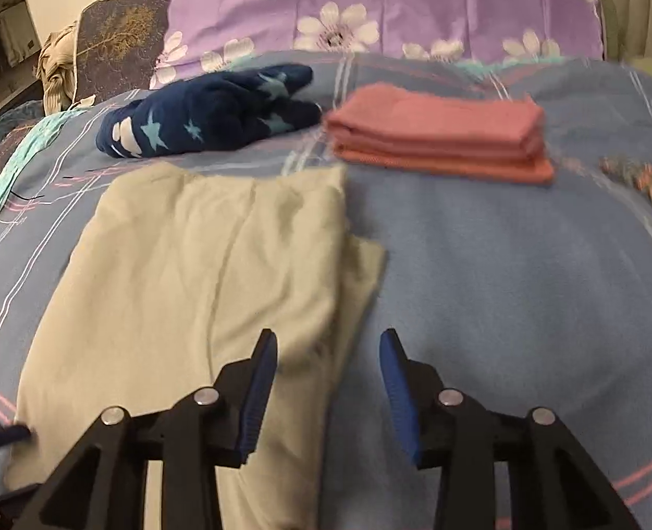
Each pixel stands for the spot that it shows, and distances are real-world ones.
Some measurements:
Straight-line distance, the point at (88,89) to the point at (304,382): 1.388 metres.
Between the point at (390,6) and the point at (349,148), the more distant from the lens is the point at (390,6).
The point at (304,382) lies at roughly 0.134 metres from the camera.
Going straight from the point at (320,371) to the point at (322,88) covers 0.466 metres.
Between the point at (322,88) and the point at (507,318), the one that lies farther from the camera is the point at (322,88).
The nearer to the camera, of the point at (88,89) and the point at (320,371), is the point at (320,371).
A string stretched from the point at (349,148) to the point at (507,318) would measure 0.181 metres.
